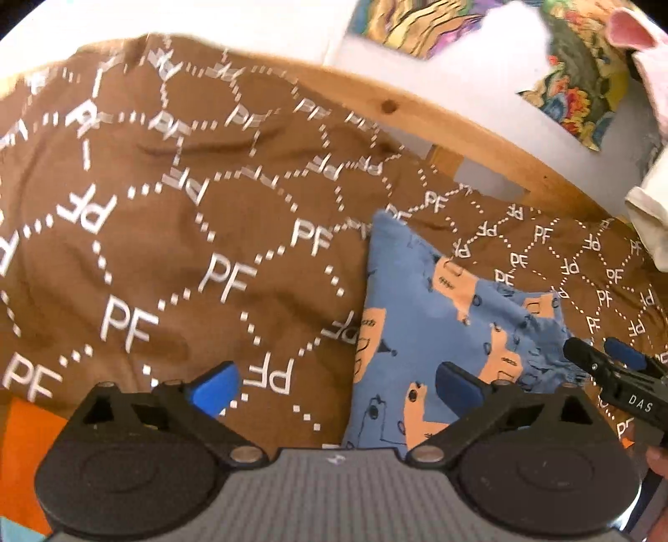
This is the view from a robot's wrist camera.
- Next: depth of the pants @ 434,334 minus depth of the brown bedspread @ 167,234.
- Depth difference is 49 mm.
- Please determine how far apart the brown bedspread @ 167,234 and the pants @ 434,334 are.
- It's about 190 mm.
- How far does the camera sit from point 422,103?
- Roughly 350 mm from the viewpoint.
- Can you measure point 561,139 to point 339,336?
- About 559 mm apart.
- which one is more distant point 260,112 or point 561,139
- Point 561,139 is deeper.
